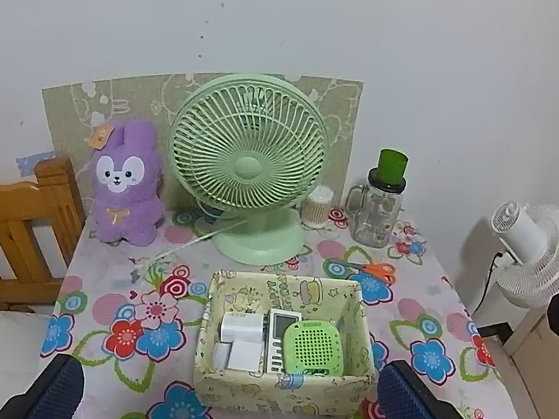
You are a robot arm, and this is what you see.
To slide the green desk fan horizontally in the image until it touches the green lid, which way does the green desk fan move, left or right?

Right

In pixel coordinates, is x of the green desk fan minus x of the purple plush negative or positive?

Positive

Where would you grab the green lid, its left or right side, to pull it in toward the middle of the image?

Left

